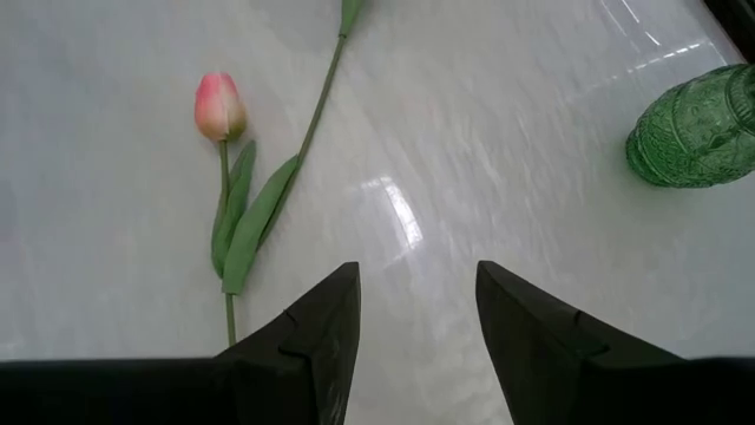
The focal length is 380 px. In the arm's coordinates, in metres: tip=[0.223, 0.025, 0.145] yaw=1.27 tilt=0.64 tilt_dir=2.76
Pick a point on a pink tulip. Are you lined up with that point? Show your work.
Pink tulip: at (218, 106)
Going straight down, the gripper lands at: (384, 305)
Offset right in the picture ≈ -0.110 m
Offset up in the picture ≈ 0.124 m
Picture right, in the arm's axes = (cos(yaw), sin(yaw)) = (cos(1.27), sin(1.27)) = (0.296, 0.955)
Picture up, in the arm's axes = (-sin(yaw), cos(yaw)) = (-0.955, 0.296)
Move = offset right × picture right + offset up × picture up = -0.110 × (0.296, 0.955) + 0.124 × (-0.955, 0.296) = (-0.151, -0.068) m
New position = tip + move = (0.223, 0.025) + (-0.151, -0.068) = (0.072, -0.043) m
Length of the move = √((-0.151)² + (-0.068)²) = 0.166 m
Lined up (within 0.02 m)? 0.166 ≥ 0.02, so no
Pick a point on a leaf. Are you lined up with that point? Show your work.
Leaf: at (253, 223)
Going straight down, the gripper lands at: (384, 305)
Offset right in the picture ≈ -0.087 m
Offset up in the picture ≈ 0.051 m
Picture right, in the arm's axes = (cos(yaw), sin(yaw)) = (cos(1.27), sin(1.27)) = (0.296, 0.955)
Picture up, in the arm's axes = (-sin(yaw), cos(yaw)) = (-0.955, 0.296)
Move = offset right × picture right + offset up × picture up = -0.087 × (0.296, 0.955) + 0.051 × (-0.955, 0.296) = (-0.074, -0.068) m
New position = tip + move = (0.223, 0.025) + (-0.074, -0.068) = (0.149, -0.043) m
Length of the move = √((-0.074)² + (-0.068)²) = 0.100 m
Lined up (within 0.02 m)? 0.100 ≥ 0.02, so no
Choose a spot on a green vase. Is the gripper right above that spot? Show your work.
Green vase: at (690, 143)
Going straight down, the gripper lands at: (384, 305)
Offset right in the picture ≈ 0.189 m
Offset up in the picture ≈ 0.096 m
Picture right, in the arm's axes = (cos(yaw), sin(yaw)) = (cos(1.27), sin(1.27)) = (0.296, 0.955)
Picture up, in the arm's axes = (-sin(yaw), cos(yaw)) = (-0.955, 0.296)
Move = offset right × picture right + offset up × picture up = 0.189 × (0.296, 0.955) + 0.096 × (-0.955, 0.296) = (-0.036, 0.209) m
New position = tip + move = (0.223, 0.025) + (-0.036, 0.209) = (0.187, 0.234) m
Length of the move = √((-0.036)² + 0.209²) = 0.212 m
Lined up (within 0.02 m)? 0.212 ≥ 0.02, so no
